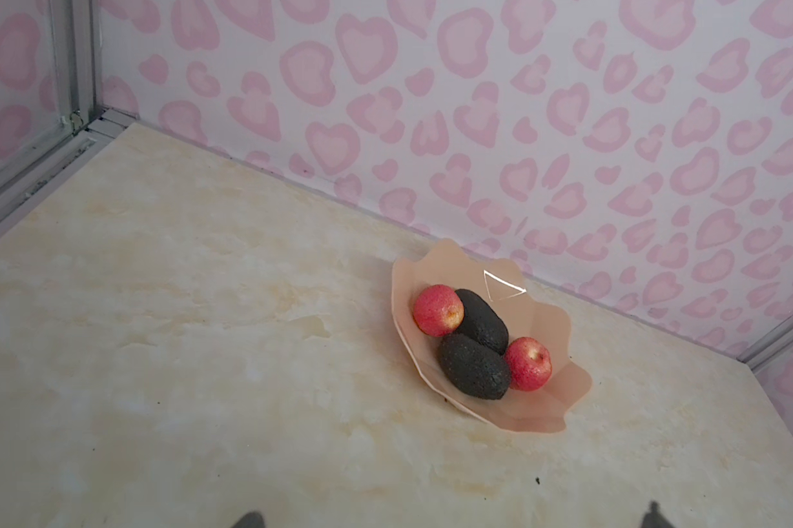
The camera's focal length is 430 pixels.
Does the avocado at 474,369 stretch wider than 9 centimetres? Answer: nope
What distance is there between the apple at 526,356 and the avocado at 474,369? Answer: about 6.4 centimetres
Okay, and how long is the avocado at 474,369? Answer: about 8.1 centimetres
